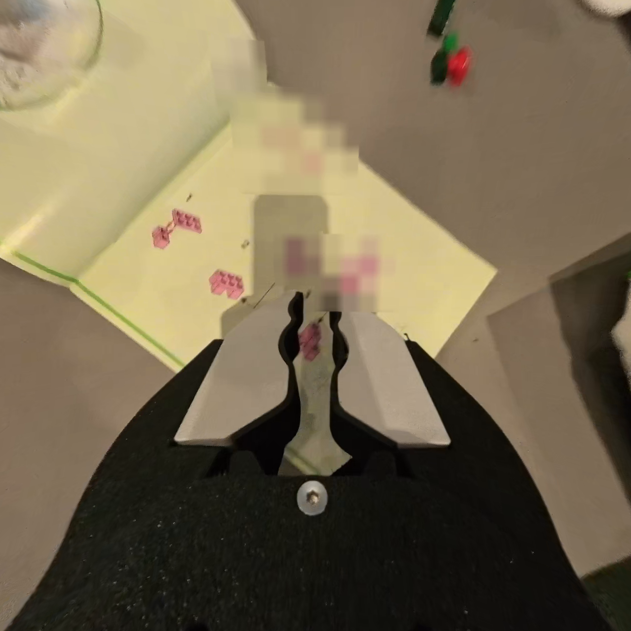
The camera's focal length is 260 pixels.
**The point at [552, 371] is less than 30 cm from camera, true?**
Yes

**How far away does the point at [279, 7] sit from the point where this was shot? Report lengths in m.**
0.181

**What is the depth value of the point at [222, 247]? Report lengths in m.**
0.166

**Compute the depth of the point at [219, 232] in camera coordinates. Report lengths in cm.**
16.7

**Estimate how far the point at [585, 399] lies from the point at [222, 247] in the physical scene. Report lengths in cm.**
27.0

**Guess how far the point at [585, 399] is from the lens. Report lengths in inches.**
7.4

